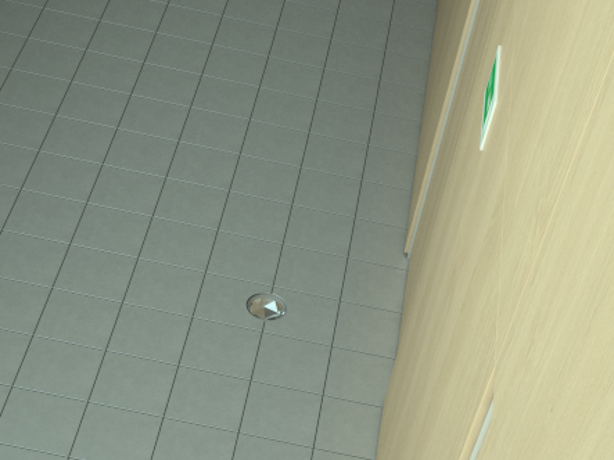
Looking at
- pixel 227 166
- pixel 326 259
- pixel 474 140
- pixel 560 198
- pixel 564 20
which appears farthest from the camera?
pixel 227 166

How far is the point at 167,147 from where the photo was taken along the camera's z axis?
6471 mm

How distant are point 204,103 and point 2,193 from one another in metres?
1.35

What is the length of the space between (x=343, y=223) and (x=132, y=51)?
1.73 m

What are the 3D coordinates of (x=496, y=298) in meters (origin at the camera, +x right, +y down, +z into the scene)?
(0.41, 0.15, 2.63)

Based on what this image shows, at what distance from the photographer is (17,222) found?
5822 mm

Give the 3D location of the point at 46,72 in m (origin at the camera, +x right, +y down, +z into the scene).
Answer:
(-1.39, -0.79, 6.83)

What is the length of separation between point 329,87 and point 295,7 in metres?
0.83

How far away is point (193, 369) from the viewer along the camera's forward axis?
17.1 feet

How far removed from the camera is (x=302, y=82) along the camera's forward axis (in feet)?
23.5

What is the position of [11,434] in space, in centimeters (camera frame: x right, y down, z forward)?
(-120, 80, 476)

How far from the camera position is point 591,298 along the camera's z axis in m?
1.73

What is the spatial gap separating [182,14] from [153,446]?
337 centimetres

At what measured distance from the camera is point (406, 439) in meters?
3.84

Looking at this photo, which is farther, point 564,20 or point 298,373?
point 298,373

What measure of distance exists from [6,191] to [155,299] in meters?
1.00

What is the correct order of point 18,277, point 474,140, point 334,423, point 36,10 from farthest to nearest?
point 36,10, point 18,277, point 334,423, point 474,140

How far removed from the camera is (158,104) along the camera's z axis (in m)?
6.76

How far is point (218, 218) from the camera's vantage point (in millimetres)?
6078

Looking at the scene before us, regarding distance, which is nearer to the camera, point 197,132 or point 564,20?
point 564,20

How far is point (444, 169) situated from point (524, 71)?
81.8 inches

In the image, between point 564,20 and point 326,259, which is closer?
point 564,20

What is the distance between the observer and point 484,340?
266cm
